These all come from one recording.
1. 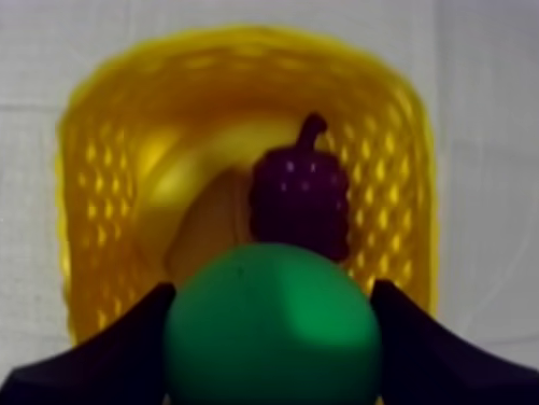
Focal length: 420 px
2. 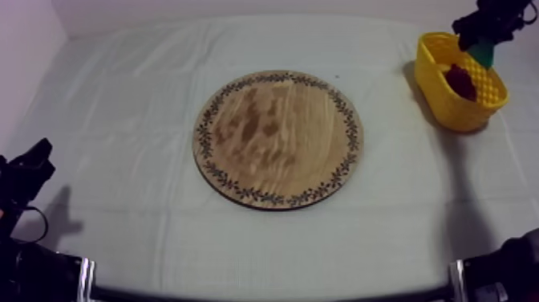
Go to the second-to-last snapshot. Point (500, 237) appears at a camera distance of 31.7 centimeters.
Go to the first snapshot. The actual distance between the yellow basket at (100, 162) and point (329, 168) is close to 12.7 centimeters.
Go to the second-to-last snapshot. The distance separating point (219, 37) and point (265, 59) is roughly 3.5 centimeters.
